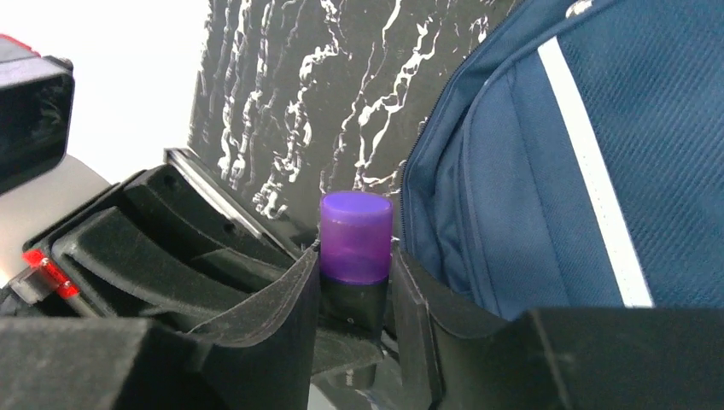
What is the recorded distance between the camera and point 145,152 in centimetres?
62.5

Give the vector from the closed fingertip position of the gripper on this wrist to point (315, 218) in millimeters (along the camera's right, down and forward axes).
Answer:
(-54, -8, 288)

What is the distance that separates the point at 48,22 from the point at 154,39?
0.123 meters

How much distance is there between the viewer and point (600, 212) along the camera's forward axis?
15.5 centimetres

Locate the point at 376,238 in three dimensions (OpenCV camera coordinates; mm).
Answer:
(5, 11, 140)

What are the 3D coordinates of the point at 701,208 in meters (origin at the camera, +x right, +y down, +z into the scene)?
(0.128, 0.000, 0.139)

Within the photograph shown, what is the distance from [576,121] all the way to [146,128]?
2.108ft

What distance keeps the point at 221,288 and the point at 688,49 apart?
0.206 metres

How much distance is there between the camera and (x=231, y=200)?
0.554m

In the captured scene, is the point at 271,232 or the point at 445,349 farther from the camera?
the point at 271,232

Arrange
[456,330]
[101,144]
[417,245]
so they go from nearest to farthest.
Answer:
[456,330] < [417,245] < [101,144]

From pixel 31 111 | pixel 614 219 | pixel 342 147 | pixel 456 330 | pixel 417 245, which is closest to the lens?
pixel 456 330

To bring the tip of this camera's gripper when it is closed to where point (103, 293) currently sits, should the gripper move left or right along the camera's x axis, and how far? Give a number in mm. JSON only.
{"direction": "left", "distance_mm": 89}

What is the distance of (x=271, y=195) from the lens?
48.9 cm

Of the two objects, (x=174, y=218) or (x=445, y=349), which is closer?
(x=445, y=349)

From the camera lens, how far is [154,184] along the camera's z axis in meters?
0.152

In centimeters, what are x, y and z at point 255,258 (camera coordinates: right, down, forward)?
(-4.8, 2.2, 16.5)

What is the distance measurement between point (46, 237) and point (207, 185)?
0.486 metres

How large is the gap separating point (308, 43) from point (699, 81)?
361 millimetres

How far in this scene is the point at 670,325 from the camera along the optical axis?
34 millimetres

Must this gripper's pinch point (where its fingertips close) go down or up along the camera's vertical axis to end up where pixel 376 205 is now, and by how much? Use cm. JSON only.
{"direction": "up", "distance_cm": 2.0}

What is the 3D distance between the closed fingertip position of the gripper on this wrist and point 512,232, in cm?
7.8

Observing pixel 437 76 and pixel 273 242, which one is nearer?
pixel 437 76

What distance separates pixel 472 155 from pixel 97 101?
0.585 metres

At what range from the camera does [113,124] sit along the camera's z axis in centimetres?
57.0

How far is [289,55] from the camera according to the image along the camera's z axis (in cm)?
43.8

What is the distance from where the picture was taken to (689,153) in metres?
0.141
